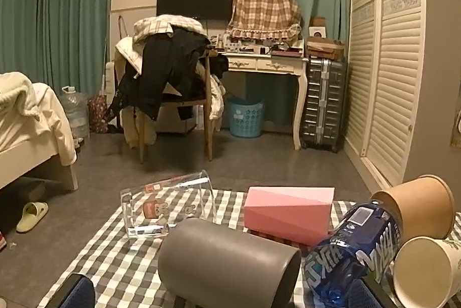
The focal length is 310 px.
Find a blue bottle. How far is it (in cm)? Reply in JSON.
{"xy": [365, 243], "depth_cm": 23.2}
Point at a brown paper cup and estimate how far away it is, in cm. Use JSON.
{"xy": [424, 206], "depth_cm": 29.2}
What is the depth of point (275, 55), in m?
2.112
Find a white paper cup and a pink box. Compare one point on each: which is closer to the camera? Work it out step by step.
White paper cup: pixel (432, 270), depth ≈ 22.1 cm
Pink box: pixel (292, 213), depth ≈ 32.2 cm
Compare the depths: 22.1 < 32.2
Answer: white paper cup
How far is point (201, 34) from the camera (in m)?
1.637
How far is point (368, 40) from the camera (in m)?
1.739
